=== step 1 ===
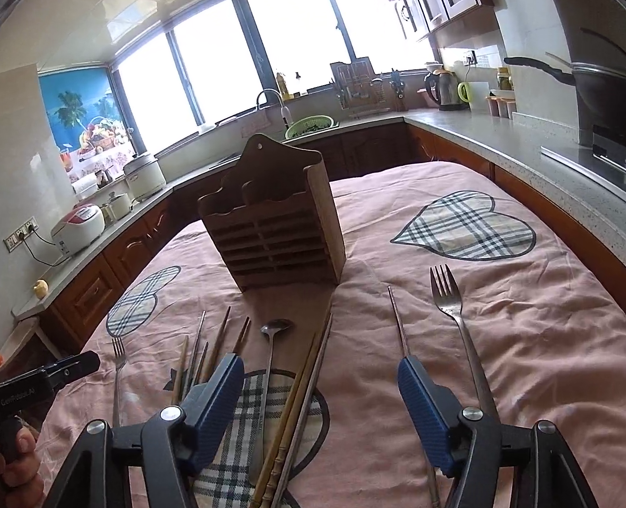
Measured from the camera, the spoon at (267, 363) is 245 millimeters away.
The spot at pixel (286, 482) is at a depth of 144 millimeters.
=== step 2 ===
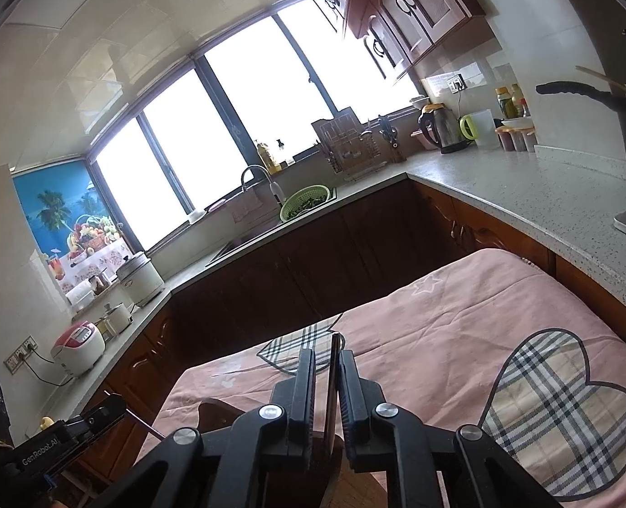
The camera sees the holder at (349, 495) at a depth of 117 millimeters.
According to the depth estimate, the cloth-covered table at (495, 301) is 331 millimeters from the camera.
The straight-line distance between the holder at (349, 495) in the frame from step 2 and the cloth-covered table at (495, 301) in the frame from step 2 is 330 millimeters.
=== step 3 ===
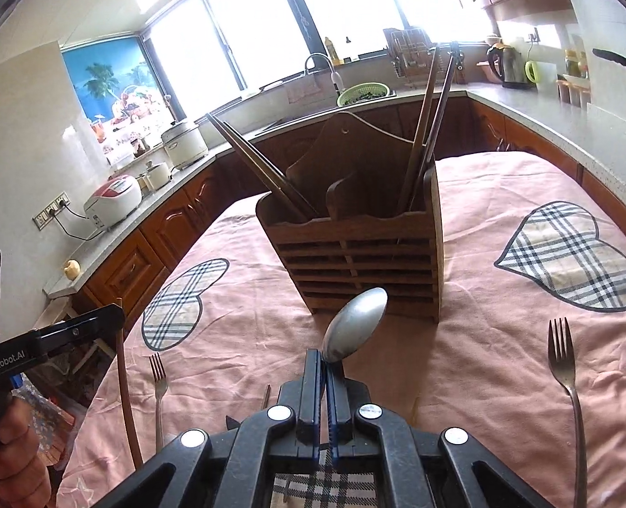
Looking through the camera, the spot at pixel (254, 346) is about 295 millimeters away.
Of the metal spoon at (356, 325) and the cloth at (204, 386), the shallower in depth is the metal spoon.
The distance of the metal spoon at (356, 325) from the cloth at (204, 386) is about 251 millimeters.
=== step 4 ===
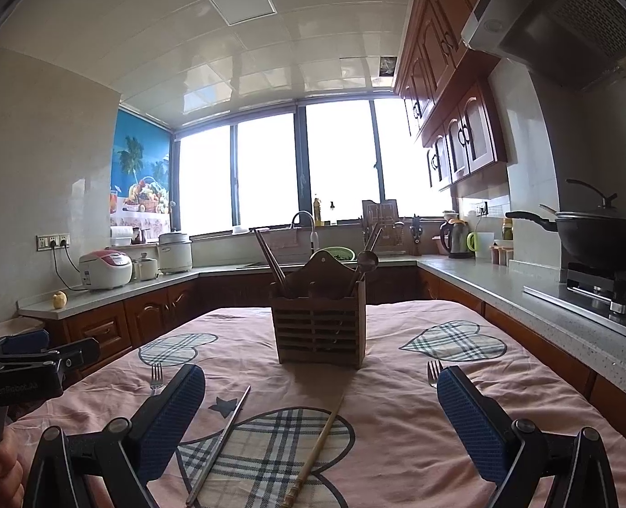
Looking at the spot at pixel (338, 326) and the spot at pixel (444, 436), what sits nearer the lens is the spot at pixel (444, 436).
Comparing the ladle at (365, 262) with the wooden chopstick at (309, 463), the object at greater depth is the ladle.
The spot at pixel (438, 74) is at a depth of 1206 millimeters.
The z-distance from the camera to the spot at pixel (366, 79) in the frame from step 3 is 1629 millimeters.
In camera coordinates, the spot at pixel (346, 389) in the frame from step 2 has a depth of 81 millimeters.
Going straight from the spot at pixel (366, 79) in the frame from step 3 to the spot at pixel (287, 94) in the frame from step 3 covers 583 millimeters.
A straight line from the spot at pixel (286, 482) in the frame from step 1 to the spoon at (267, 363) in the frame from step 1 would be 117 millimeters long.
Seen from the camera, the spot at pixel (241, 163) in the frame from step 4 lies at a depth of 2615 millimeters.
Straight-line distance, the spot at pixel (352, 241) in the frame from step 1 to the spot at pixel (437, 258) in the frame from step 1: 131 millimeters.
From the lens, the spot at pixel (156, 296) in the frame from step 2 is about 1637 millimeters away.
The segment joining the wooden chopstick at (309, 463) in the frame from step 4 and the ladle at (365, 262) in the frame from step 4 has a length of 303 millimeters.
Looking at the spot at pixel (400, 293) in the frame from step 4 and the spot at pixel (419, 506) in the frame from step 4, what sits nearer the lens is the spot at pixel (419, 506) in the frame from step 4.
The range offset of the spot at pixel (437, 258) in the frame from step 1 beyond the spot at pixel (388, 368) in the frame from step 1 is 100 millimeters.
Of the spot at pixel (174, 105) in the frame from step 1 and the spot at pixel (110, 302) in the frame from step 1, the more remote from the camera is the spot at pixel (174, 105) in the frame from step 1.
